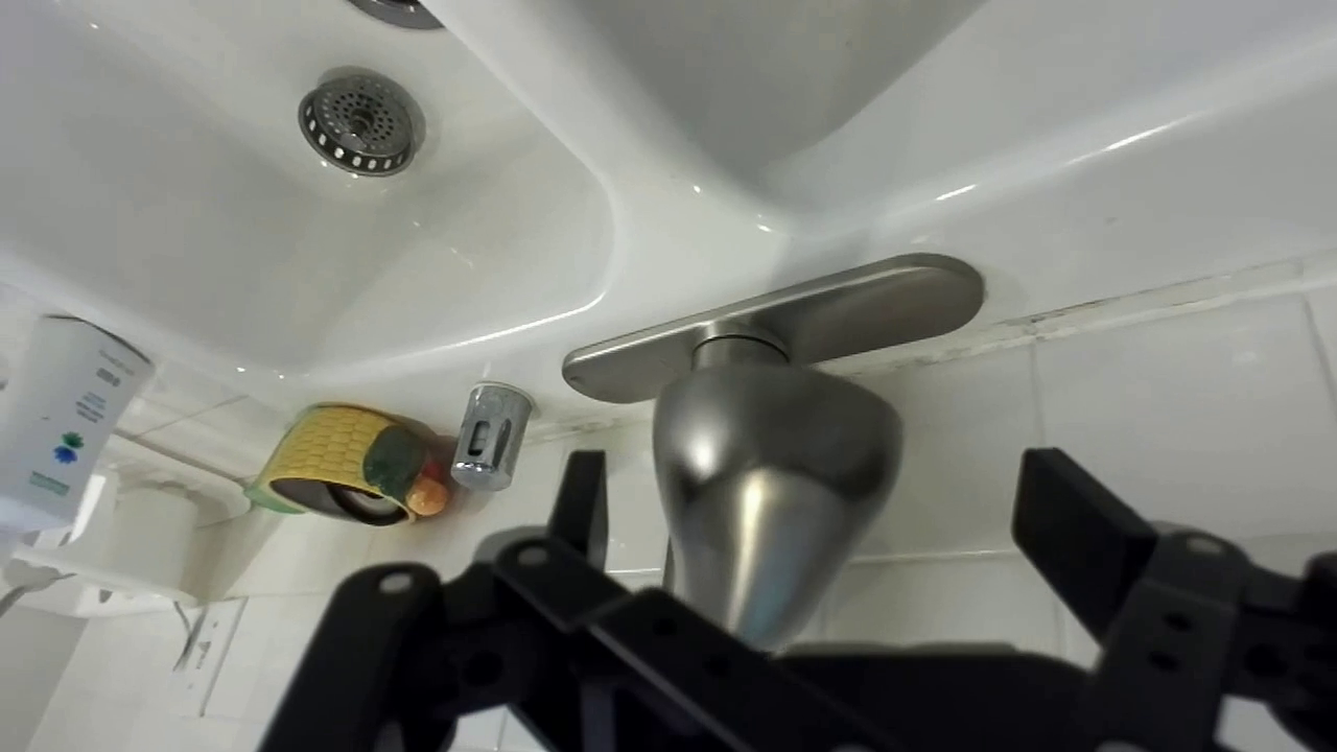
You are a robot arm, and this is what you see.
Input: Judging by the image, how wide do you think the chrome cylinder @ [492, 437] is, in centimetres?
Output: About 4.1 cm.
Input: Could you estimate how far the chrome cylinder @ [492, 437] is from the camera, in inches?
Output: Its depth is about 20.1 in.
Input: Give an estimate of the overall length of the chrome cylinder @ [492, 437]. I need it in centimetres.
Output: Estimated 7.4 cm.
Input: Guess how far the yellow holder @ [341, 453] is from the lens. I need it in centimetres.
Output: Close to 56.0 cm.
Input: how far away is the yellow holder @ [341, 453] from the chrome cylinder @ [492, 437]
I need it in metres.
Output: Somewhere around 0.132 m.
